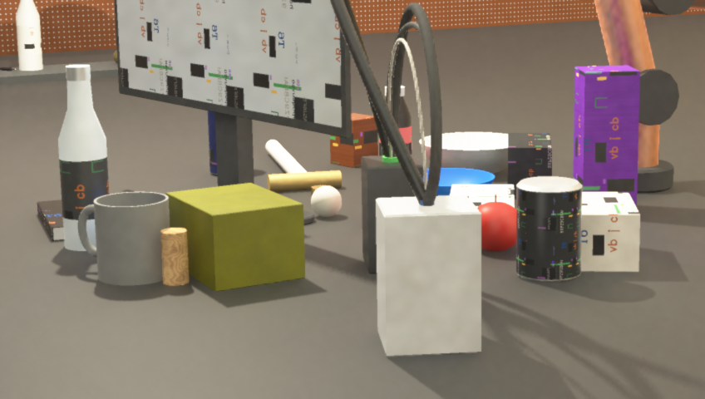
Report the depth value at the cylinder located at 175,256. Estimated at 1.6 meters.
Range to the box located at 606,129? Around 1.9 meters.
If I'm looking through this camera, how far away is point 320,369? Roughly 1.3 meters.
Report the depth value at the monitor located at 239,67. About 1.8 meters.
